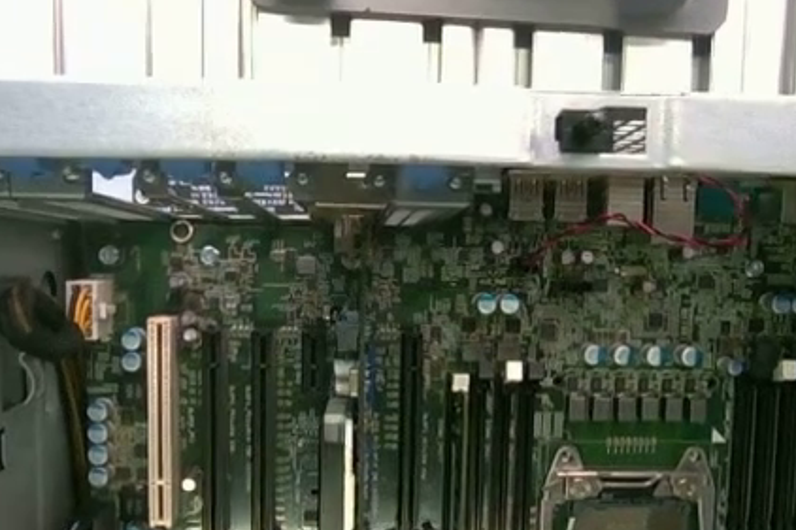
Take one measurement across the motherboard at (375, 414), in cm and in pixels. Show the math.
Actual size ≈ 27.3 cm
Endpoints: (88, 416), (737, 412)
Apparent size = √((737 - 88)² + (416 - 412)²) = 649 px
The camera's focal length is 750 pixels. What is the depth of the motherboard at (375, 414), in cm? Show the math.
Depth = focal length × actual size / apparent size = 750 × 27.3 / 649 = 31.5 cm
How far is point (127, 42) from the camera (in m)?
0.320
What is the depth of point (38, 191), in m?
0.196
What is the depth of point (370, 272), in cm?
30.9
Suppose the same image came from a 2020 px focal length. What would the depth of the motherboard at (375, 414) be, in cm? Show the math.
Depth = focal length × actual size / apparent size = 2020 × 27.3 / 649 = 85.0 cm
